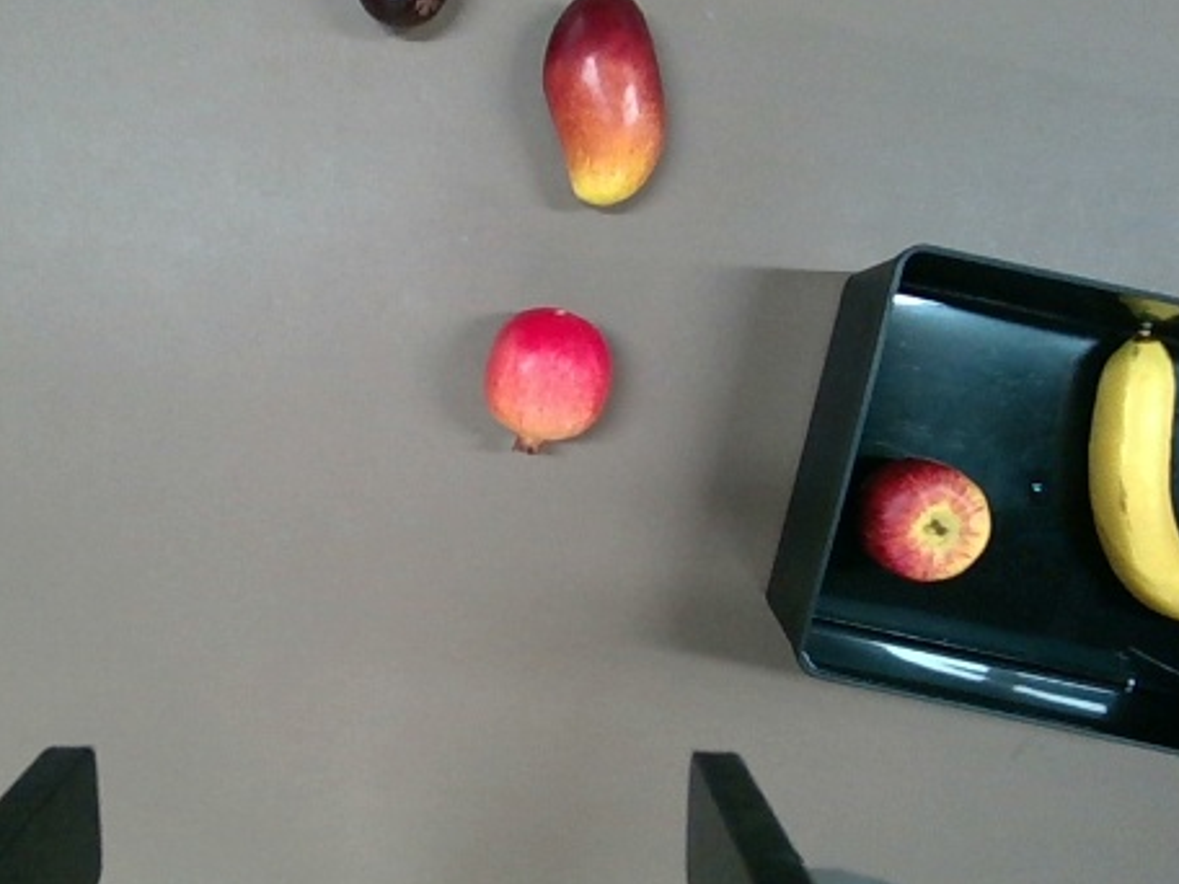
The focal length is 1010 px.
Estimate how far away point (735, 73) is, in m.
0.61
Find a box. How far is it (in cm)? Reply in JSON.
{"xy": [968, 360], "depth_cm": 63.0}
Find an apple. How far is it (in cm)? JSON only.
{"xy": [926, 518], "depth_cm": 57.6}
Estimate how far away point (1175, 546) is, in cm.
60.1
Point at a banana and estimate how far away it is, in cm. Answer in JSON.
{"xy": [1151, 557], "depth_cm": 60.1}
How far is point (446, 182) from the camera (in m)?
0.63
